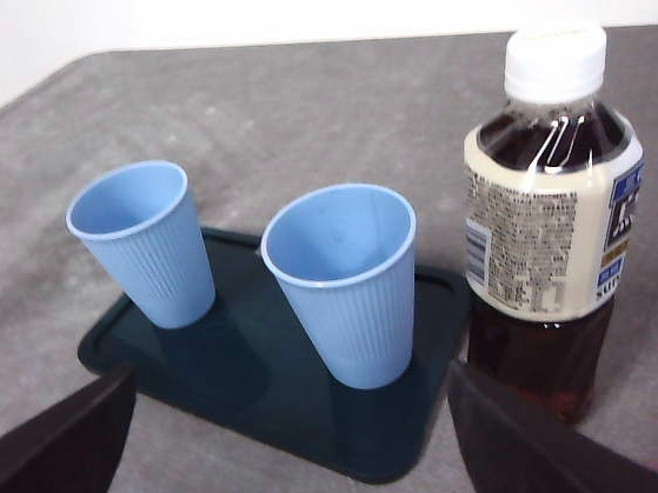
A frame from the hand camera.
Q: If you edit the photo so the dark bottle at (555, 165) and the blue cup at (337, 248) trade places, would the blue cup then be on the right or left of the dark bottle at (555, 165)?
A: Right
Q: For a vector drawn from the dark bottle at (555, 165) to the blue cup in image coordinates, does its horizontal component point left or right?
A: Left
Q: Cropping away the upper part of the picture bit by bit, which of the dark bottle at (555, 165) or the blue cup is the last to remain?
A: The blue cup
